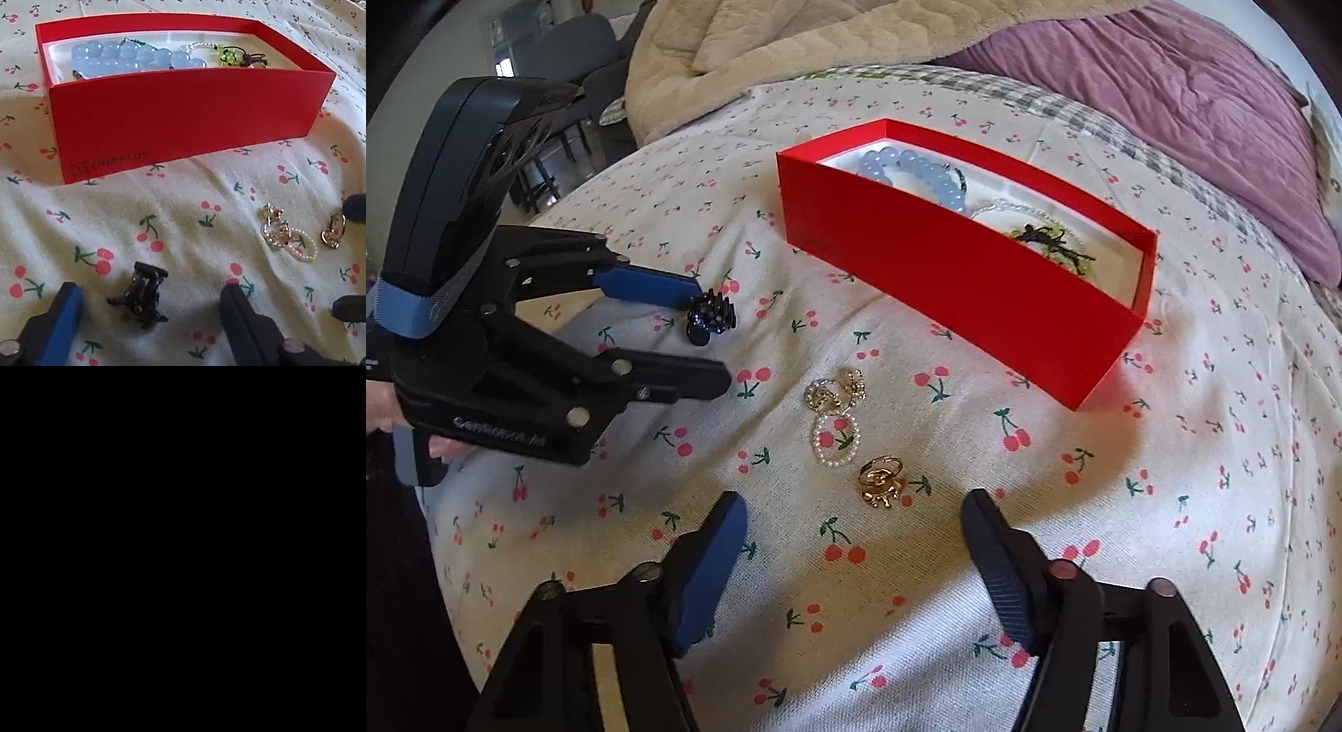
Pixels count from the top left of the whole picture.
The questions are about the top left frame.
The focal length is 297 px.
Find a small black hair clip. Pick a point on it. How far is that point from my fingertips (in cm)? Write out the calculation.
Where the fingertips would meet: at (148, 294), depth ≈ 13.1 cm
Small black hair clip: at (140, 300), depth ≈ 11.0 cm
Forward = object depth - fingertip depth = 11.0 - 13.1 = -2.1 cm
Right of the fingertips ≈ -0.3 cm
Down from the fingertips ≈ -0.3 cm
Distance = √(forward² + right² + down²) = √((-2.1)² + (-0.3)² + (-0.3)²) = 2.1 cm
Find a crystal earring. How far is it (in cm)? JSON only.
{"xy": [277, 226], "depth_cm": 14.4}
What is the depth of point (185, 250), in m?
0.132
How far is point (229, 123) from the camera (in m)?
0.155
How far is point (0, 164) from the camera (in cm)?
13.8
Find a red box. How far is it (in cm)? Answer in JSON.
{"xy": [186, 115], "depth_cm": 14.1}
